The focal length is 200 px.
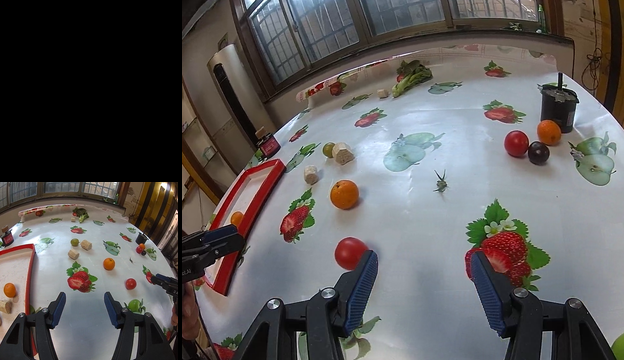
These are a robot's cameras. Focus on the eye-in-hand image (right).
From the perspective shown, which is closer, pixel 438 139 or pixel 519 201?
pixel 519 201

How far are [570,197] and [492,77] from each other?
15.95 inches

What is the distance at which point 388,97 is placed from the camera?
48.5 cm

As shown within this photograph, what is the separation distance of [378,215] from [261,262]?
0.643ft

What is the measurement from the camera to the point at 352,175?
0.28m

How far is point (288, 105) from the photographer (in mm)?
1729

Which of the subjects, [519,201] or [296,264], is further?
[296,264]

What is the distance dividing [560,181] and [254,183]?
0.61m

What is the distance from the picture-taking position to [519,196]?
0.578 feet

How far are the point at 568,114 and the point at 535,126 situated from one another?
2.36 inches

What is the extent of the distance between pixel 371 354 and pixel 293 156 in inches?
17.05

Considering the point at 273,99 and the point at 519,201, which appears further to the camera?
the point at 273,99

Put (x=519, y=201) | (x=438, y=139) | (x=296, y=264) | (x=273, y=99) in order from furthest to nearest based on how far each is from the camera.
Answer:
(x=273, y=99)
(x=438, y=139)
(x=296, y=264)
(x=519, y=201)

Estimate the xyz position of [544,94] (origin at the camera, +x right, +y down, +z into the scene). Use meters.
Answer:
(0.201, -0.135, 0.219)

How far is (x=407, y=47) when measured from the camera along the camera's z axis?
1115 mm

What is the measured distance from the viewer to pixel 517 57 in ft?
1.41

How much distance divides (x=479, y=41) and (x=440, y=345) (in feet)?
4.42

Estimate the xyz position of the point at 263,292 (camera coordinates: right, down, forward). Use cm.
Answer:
(-18.7, 13.5, 17.9)

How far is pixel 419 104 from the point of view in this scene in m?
0.39

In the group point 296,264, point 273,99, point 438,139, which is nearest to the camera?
point 296,264

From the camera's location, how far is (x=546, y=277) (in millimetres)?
113

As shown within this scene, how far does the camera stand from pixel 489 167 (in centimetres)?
21.5

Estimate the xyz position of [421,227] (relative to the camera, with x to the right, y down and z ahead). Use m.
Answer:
(0.018, 0.046, 0.185)
